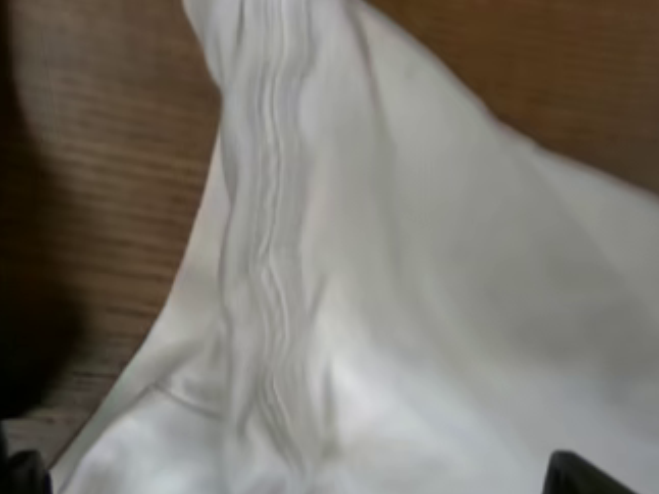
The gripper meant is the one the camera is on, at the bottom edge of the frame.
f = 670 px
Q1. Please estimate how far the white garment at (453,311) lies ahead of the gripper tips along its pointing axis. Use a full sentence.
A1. Projected onto the approach axis, the distance from the fingertips to the white garment at (453,311) comes to 60 millimeters.

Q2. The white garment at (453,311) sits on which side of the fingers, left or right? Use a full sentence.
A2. To bring the tool in line with the white garment at (453,311), nudge it right.

